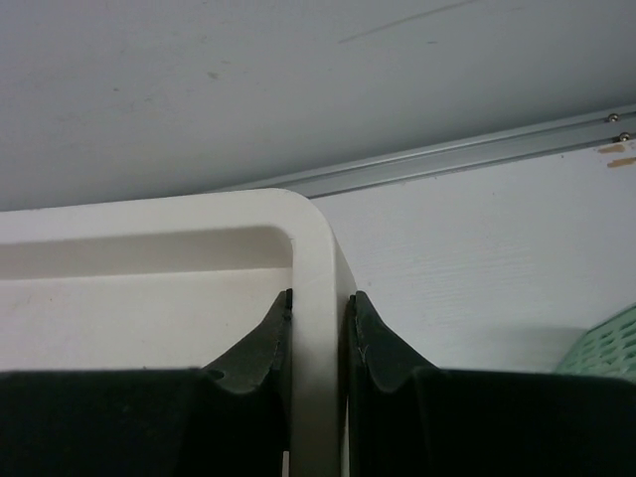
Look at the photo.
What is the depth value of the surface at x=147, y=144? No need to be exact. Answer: 18 in
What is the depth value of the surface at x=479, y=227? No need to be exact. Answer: 16 in
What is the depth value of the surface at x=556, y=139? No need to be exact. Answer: 18 in
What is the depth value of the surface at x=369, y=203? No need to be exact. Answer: 18 in
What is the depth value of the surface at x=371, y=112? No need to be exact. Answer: 17 in
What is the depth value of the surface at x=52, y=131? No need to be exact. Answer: 17 in
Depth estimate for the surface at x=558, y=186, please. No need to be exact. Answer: 16 in
